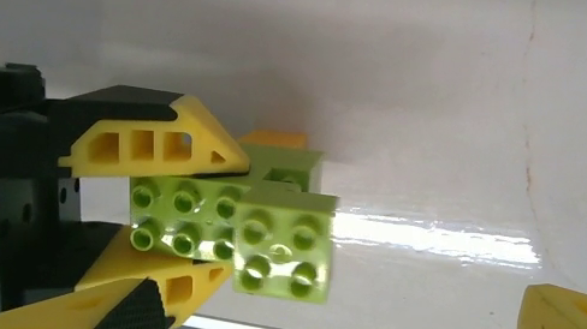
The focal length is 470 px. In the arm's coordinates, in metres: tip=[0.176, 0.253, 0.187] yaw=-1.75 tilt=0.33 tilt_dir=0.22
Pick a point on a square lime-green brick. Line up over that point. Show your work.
Square lime-green brick: at (283, 253)
Going straight down, the gripper lands at: (379, 142)
Error right in the picture ≈ -0.025 m
Error up in the picture ≈ -0.015 m
Picture right, in the arm's axes = (cos(yaw), sin(yaw)) = (cos(-1.75), sin(-1.75)) = (-0.178, -0.984)
Picture up, in the arm's axes = (-sin(yaw), cos(yaw)) = (0.984, -0.178)
Move = error right × picture right + error up × picture up = -0.025 × (-0.178, -0.984) + (-0.015) × (0.984, -0.178) = (-0.010, 0.027) m
Target = tip + move = (0.176, 0.253) + (-0.010, 0.027) = (0.166, 0.280) m
Distance to move = √((-0.010)² + 0.027²) = 0.029 m
Lined up already (within 0.02 m)? 0.029 ≥ 0.02, so no
